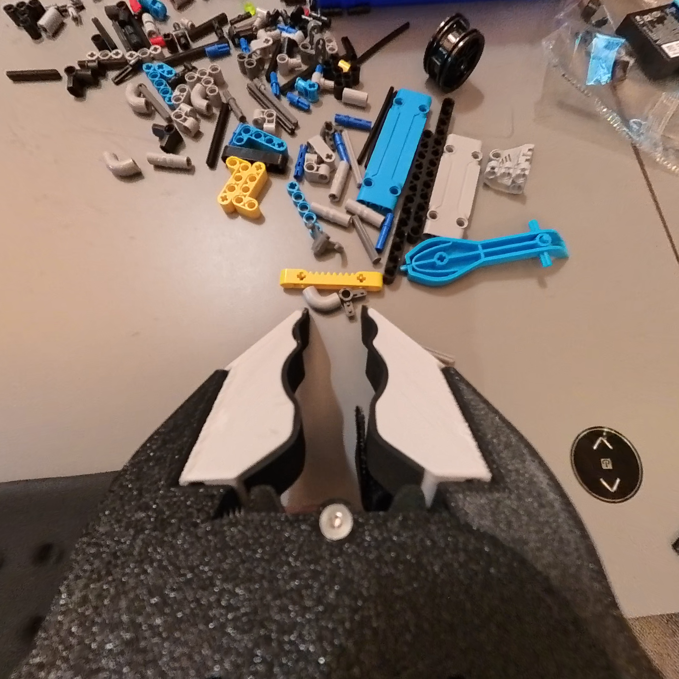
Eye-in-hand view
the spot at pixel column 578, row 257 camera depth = 16.8 centimetres
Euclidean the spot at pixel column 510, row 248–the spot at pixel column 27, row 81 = 32.4 centimetres
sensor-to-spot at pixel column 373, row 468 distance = 7.6 centimetres
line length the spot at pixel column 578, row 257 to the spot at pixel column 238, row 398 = 20.1 centimetres
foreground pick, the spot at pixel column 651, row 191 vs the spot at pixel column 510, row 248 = The spot at pixel column 510, row 248
